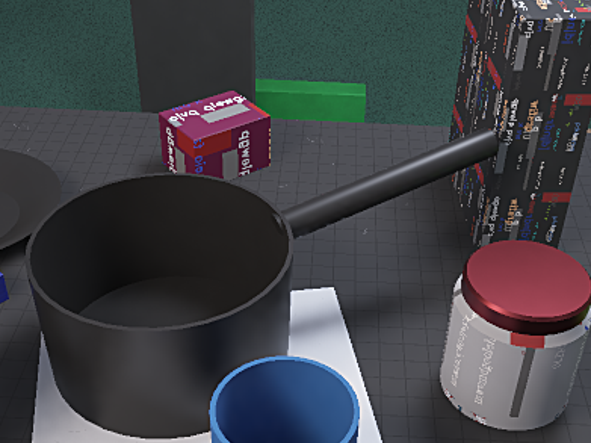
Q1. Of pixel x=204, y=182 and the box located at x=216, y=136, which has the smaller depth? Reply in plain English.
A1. Pixel x=204, y=182, by the look of it.

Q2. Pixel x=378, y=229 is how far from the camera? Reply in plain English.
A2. Roughly 74.8 centimeters from the viewpoint.

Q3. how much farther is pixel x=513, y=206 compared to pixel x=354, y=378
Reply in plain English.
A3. 9.1 centimeters behind.

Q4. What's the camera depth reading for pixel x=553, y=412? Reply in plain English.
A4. Close to 55.6 centimeters.

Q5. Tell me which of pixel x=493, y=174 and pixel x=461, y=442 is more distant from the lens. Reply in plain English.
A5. Pixel x=493, y=174 is deeper.

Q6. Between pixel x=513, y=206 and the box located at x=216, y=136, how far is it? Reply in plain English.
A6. Somewhere around 26.3 centimeters.

